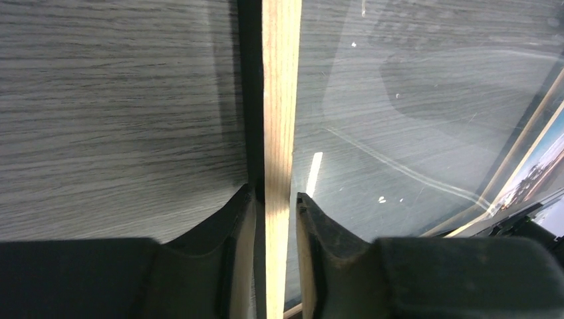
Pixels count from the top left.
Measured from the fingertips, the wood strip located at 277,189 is 0.003 metres away.
